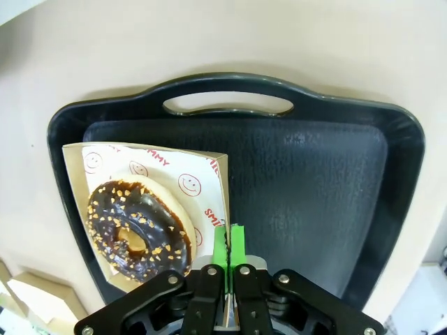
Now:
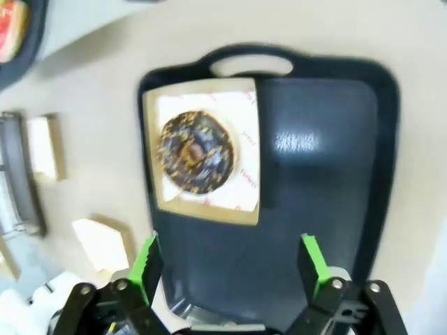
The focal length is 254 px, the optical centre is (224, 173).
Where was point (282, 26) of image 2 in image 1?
[276, 38]
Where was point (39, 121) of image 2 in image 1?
out of view
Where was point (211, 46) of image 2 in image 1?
[157, 62]
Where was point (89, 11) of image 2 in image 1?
out of view
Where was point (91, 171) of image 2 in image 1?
[10, 223]
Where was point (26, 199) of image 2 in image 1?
out of view
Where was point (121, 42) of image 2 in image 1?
[20, 53]
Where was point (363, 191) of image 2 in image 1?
[356, 243]
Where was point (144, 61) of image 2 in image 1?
[53, 83]
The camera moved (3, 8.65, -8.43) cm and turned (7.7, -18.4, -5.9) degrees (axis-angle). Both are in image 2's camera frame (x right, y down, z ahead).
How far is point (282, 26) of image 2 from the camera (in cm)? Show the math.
In image 1: (276, 38)
Lens distortion: too large to triangulate
Depth ≈ 22.4 cm
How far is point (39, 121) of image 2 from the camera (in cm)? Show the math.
In image 1: out of view, so can't triangulate
Depth ≈ 45.2 cm
